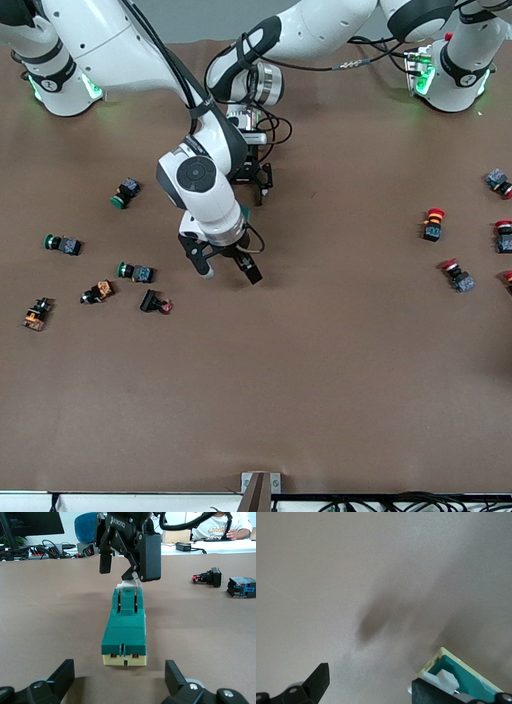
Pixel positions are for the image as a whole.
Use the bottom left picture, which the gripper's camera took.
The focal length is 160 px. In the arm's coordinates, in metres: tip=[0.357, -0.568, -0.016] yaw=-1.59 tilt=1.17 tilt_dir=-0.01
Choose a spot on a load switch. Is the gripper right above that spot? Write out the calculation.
Load switch: pixel (123, 632)
Where the gripper would land: (119, 668)
Error right in the picture ≈ 0.006 m
Error up in the picture ≈ 0.015 m
Picture right, in the arm's axes = (cos(yaw), sin(yaw)) = (cos(-1.59), sin(-1.59)) = (-0.019, -1.000)
Picture up, in the arm's axes = (-sin(yaw), cos(yaw)) = (1.000, -0.019)
Move = error right · picture right + error up · picture up = 0.006 · (-0.019, -1.000) + 0.015 · (1.000, -0.019) = (0.015, -0.006) m
Target = tip + move = (0.357, -0.568) + (0.015, -0.006) = (0.372, -0.574) m
Distance to move = √(0.015² + (-0.006)²) = 0.016 m
Lined up (within 0.02 m)? 0.016 < 0.02, so yes
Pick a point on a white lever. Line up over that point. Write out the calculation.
White lever: pixel (128, 584)
Where the gripper would land: (119, 668)
Error right in the picture ≈ 0.013 m
Error up in the picture ≈ 0.111 m
Picture right, in the arm's axes = (cos(yaw), sin(yaw)) = (cos(-1.59), sin(-1.59)) = (-0.019, -1.000)
Picture up, in the arm's axes = (-sin(yaw), cos(yaw)) = (1.000, -0.019)
Move = error right · picture right + error up · picture up = 0.013 · (-0.019, -1.000) + 0.111 · (1.000, -0.019) = (0.111, -0.015) m
Target = tip + move = (0.357, -0.568) + (0.111, -0.015) = (0.468, -0.583) m
Distance to move = √(0.111² + (-0.015)²) = 0.112 m
Lined up to begin with (within 0.02 m)? 0.112 ≥ 0.02, so no
